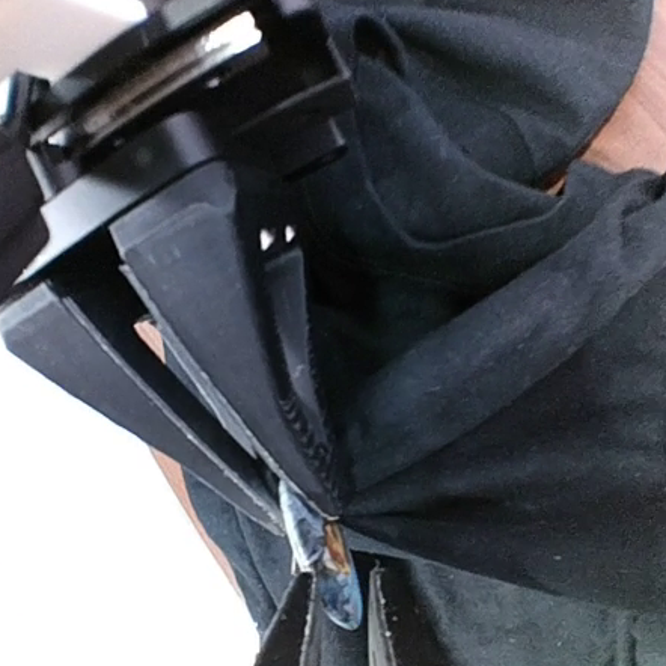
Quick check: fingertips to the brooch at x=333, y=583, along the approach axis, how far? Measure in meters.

0.005 meters in the pointing direction.

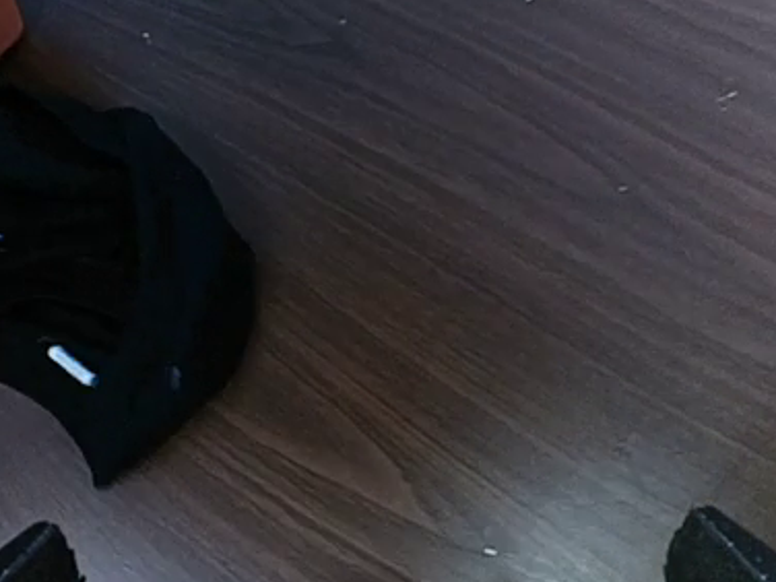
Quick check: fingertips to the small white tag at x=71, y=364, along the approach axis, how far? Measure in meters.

0.203 meters in the pointing direction.

